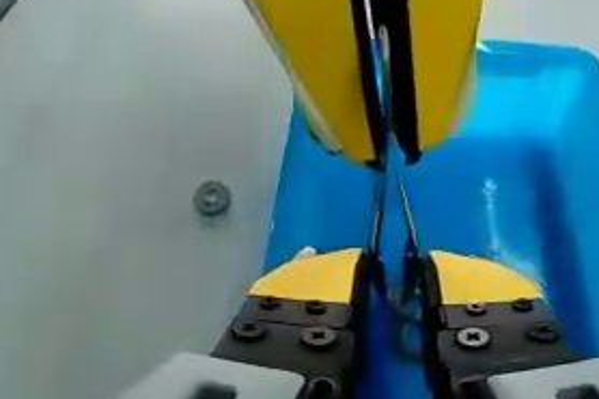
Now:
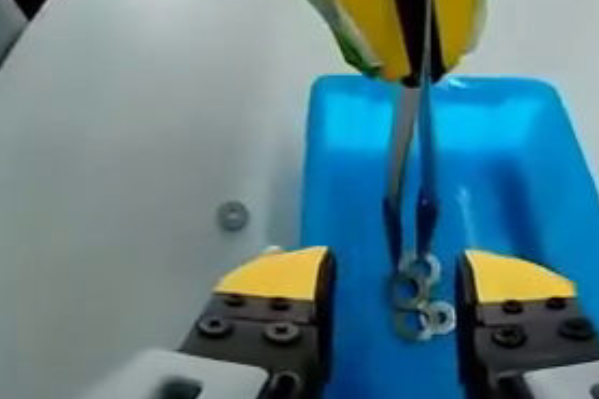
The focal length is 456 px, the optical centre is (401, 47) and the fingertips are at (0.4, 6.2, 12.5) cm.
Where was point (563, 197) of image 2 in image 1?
out of view
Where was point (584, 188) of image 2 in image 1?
out of view
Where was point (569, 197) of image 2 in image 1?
out of view
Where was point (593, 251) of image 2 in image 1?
out of view
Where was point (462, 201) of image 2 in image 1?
[487, 194]
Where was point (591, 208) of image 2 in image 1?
out of view
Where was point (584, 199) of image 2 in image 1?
out of view
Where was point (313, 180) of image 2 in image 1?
[294, 165]
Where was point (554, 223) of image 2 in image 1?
[593, 222]
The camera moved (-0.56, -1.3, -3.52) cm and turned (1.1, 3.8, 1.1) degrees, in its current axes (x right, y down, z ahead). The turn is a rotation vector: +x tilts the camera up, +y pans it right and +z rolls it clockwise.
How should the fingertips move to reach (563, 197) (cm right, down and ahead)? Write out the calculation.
Same point in image 1: out of view, so can't triangulate
Depth by eye ≈ 19.5 cm
Right of the camera ≈ 7.6 cm
Down from the camera ≈ 7.0 cm
From the fingertips = (right, down, depth) - fingertips = (7.6, 7.0, 19.5) - (0.4, 6.2, 12.5) = (7.2, 0.8, 7.0) cm
If I closed now, would that point be between the fingertips? no
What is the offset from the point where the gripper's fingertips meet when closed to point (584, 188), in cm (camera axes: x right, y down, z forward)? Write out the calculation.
Same point in image 1: out of view, so can't triangulate
Depth by eye ≈ 18.0 cm
Right of the camera ≈ 8.0 cm
Down from the camera ≈ 6.1 cm
From the fingertips = (right, down, depth) - fingertips = (8.0, 6.1, 18.0) - (0.4, 6.2, 12.5) = (7.6, -0.1, 5.5) cm
If I closed now, would that point be between the fingertips? no
